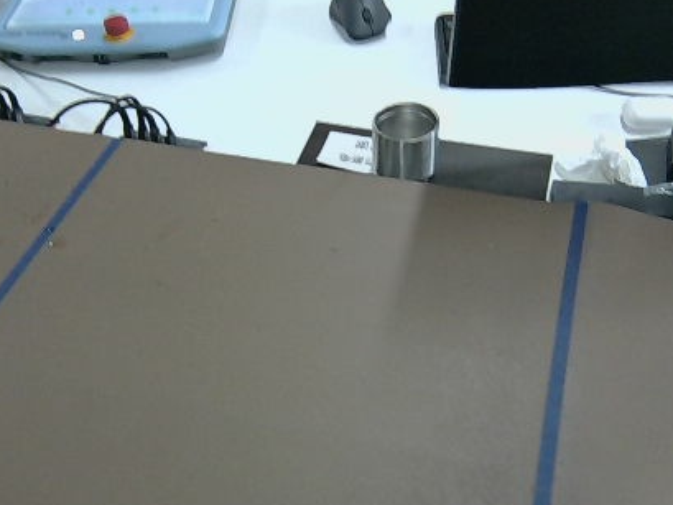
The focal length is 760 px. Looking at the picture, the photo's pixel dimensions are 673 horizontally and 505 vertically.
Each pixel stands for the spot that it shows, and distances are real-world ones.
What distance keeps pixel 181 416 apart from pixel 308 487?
96 mm

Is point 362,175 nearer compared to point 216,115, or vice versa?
point 362,175

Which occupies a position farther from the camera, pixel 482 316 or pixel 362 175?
pixel 362 175

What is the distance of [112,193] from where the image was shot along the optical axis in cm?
62.9

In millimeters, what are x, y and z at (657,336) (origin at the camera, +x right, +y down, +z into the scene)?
(215, 56, 503)

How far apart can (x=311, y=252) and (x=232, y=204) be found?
0.085 m

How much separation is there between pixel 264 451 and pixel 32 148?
0.372m

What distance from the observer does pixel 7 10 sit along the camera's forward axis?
0.989m

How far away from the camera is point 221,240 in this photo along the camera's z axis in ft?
1.918

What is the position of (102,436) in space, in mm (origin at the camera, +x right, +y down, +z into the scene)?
(-145, 115, 471)

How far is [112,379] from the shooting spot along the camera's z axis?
1.642ft

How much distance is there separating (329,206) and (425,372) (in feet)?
0.565

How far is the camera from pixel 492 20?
59.6 centimetres

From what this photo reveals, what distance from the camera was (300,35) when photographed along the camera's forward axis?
97.5 centimetres

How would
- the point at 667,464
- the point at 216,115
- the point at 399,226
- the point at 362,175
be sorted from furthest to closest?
the point at 216,115 → the point at 362,175 → the point at 399,226 → the point at 667,464

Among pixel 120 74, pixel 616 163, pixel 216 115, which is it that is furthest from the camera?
pixel 120 74

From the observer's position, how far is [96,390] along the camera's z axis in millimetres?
495

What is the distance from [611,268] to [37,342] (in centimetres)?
40.8

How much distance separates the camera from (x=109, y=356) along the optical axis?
0.515 metres

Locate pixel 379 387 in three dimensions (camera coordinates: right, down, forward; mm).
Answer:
(28, 87, 486)

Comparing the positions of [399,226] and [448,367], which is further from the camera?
[399,226]

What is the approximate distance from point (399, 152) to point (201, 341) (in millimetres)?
238

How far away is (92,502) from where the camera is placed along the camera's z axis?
17.36 inches
